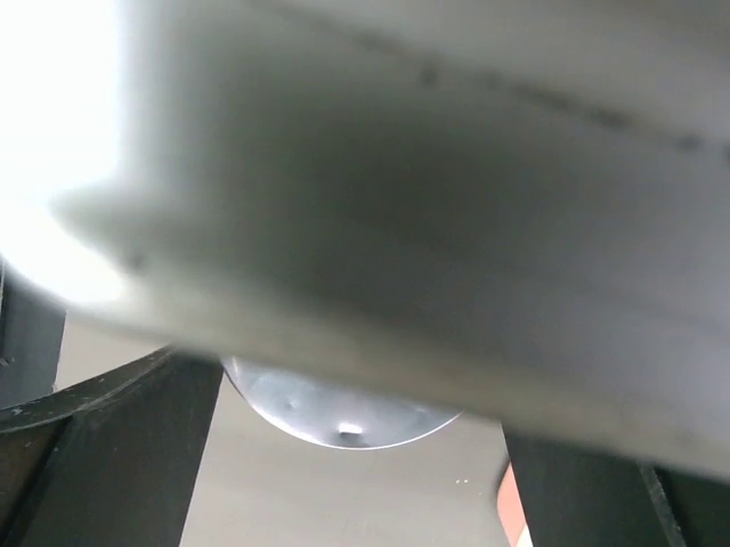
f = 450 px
Pick the farther one: the lid seen at 341,416 or the spot at pixel 100,487. Answer in a sentence. The lid seen at 341,416 is the more distant one.
Pick the farther one: the spot at pixel 265,432 or the spot at pixel 99,390. Answer in a sentence. The spot at pixel 265,432 is the more distant one.
Pick the farther one: the spot at pixel 577,512 or the spot at pixel 321,497. Answer in a sentence. The spot at pixel 321,497 is the more distant one.
Camera-to-spot at pixel 13,374 range, in centimetres? Tell me briefly. About 24.4 cm.
